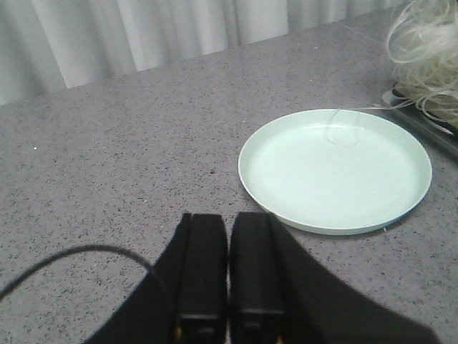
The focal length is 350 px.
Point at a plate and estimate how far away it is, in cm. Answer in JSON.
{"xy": [336, 172], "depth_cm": 36.4}
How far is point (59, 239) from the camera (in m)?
0.345
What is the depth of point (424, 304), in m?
0.251
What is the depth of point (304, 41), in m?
0.652
